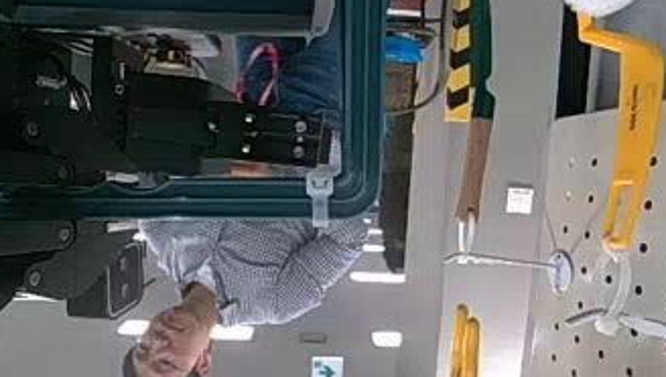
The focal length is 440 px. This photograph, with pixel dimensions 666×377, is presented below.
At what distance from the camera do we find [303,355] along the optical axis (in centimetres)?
338.8

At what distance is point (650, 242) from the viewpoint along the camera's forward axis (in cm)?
29.5

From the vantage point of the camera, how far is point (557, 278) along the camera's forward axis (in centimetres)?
39.1

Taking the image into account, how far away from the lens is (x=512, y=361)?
2056mm

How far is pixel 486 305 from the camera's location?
6.834 ft

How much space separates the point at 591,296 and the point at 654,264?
0.068 metres

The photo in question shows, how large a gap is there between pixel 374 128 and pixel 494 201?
2.075 meters

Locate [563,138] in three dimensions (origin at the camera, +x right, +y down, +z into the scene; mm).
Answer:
(203, -44, 398)

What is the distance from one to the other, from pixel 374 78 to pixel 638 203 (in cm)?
15.2

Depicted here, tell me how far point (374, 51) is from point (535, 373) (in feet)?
1.364

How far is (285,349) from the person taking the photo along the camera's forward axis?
3412 mm

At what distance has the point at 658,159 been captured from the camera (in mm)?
292

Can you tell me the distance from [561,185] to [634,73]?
0.677 ft

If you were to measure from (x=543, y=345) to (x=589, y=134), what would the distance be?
0.645ft

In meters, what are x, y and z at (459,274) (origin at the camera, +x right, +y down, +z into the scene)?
(0.606, 0.417, 2.120)

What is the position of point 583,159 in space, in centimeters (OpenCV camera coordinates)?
(20.5, -2.4, 36.9)

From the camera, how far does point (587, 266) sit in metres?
0.354

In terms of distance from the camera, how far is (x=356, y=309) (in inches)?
141.35
